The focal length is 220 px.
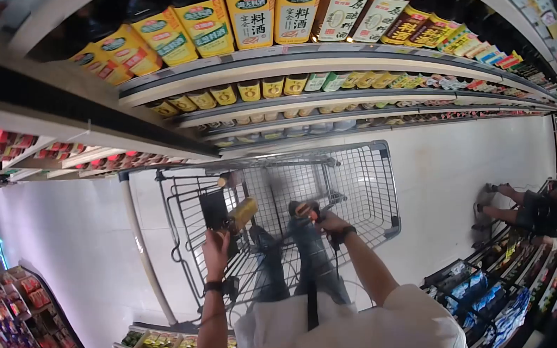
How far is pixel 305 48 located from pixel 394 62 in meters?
0.254

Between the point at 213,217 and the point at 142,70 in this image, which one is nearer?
the point at 142,70

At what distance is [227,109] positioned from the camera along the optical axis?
2.169ft

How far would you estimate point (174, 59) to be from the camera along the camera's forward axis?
0.308 m

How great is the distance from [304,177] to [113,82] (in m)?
1.506

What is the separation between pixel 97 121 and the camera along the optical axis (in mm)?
609

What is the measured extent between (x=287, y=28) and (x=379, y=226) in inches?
32.13

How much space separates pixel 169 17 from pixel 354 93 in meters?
0.648

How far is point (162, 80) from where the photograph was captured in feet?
1.144

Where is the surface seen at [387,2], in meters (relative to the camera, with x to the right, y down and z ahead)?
(0.176, -0.257, 0.223)

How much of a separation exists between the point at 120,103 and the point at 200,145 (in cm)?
83.2

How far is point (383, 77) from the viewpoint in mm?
563

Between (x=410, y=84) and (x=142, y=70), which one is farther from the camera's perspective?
(x=410, y=84)

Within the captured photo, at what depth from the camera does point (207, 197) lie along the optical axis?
2.366 ft

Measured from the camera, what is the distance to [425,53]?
36.7cm

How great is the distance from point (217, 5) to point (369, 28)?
263 millimetres

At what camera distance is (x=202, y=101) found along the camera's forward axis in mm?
559

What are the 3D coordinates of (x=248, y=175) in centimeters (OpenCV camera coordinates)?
(-13.7, 0.5, 99.9)

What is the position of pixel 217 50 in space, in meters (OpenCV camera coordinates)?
(-0.101, -0.210, 0.315)

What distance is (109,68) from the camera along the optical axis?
10.30 inches
